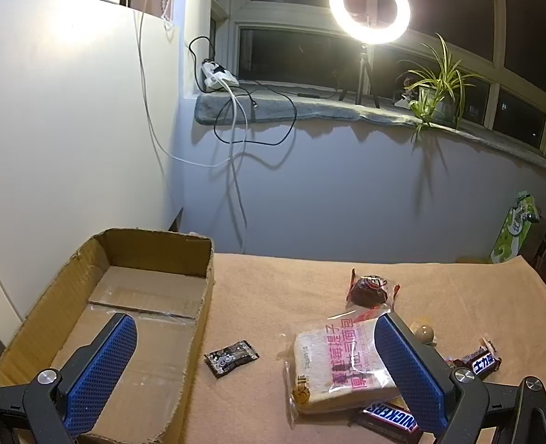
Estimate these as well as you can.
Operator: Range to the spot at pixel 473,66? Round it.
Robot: 47 in
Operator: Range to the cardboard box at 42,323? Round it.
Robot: 8 in
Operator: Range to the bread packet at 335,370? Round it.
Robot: 9 in
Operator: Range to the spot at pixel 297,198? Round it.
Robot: 32 in
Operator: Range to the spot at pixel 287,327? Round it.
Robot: 12 in
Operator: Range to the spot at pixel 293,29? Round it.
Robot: 48 in
